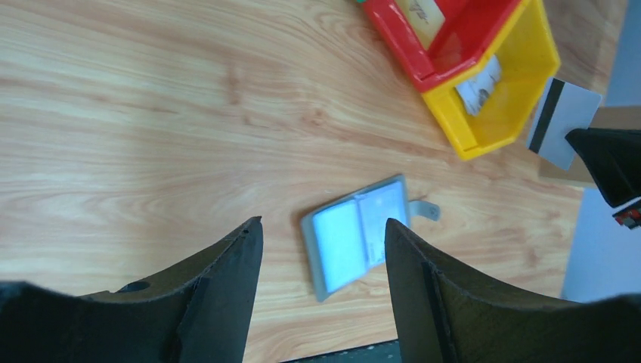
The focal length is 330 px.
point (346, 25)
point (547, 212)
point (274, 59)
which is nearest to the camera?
point (274, 59)

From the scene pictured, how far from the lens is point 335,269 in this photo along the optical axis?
366 millimetres

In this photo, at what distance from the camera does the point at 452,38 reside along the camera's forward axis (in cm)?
39.4

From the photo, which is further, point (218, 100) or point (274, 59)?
point (274, 59)

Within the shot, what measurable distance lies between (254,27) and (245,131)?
9.4cm

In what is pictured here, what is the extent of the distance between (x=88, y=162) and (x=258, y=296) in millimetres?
197

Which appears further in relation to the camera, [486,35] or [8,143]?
[486,35]

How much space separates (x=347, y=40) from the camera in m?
0.349

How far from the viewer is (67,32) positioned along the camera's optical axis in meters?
0.230

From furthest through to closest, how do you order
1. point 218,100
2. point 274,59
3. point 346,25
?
point 346,25 > point 274,59 > point 218,100

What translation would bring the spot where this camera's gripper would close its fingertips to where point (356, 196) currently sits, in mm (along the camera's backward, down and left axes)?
(-229, -4, -36)

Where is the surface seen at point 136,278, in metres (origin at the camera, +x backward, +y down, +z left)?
(-0.277, 0.080, 0.163)

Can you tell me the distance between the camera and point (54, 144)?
235 millimetres

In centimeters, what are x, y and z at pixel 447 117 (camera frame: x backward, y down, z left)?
(-39.6, -8.2, -14.8)

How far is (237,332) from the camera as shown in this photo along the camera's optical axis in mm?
106

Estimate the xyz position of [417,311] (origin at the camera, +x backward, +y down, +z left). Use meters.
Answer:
(-0.096, 0.037, -0.027)

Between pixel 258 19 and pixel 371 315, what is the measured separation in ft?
1.217

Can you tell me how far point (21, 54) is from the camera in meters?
0.220

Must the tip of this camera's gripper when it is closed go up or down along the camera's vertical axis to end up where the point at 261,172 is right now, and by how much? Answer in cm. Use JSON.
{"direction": "up", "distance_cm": 2.9}

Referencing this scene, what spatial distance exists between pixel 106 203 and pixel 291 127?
0.570ft

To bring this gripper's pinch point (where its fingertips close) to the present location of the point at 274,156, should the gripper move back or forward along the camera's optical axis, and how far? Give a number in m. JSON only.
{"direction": "forward", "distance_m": 0.176}

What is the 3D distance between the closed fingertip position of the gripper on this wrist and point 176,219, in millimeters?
190

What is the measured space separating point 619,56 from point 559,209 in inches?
14.98

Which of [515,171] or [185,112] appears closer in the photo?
[185,112]

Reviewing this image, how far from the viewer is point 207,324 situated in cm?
7.8

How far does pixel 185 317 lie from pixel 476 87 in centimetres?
48.0

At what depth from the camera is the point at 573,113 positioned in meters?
0.329
